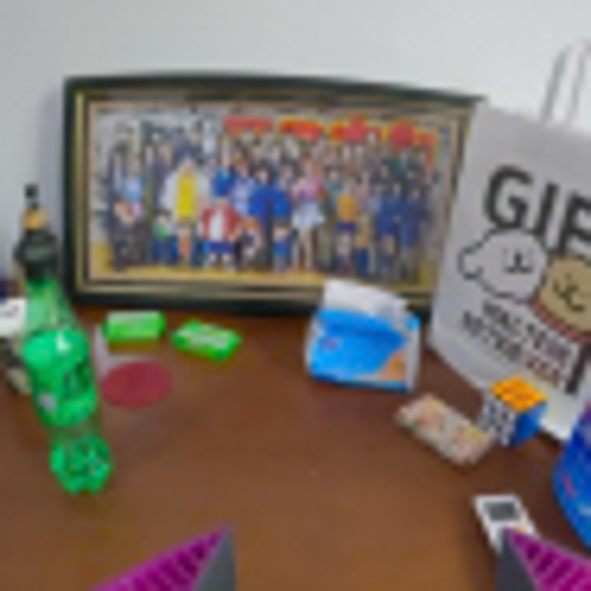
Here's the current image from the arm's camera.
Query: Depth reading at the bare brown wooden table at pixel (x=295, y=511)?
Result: About 50.9 cm.
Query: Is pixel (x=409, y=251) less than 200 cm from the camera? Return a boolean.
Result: True
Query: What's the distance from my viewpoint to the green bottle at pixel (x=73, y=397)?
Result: Roughly 45.3 cm from the viewpoint.
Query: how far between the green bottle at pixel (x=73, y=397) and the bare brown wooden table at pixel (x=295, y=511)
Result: ~23.5 cm
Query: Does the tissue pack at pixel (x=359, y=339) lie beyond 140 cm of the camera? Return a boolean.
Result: False
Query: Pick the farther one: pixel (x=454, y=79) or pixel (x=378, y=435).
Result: Pixel (x=454, y=79), I'd say.
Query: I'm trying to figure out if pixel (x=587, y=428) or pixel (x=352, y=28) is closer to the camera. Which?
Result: Should be pixel (x=587, y=428).
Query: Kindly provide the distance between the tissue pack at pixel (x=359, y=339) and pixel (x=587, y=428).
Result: Roughly 30.9 cm.
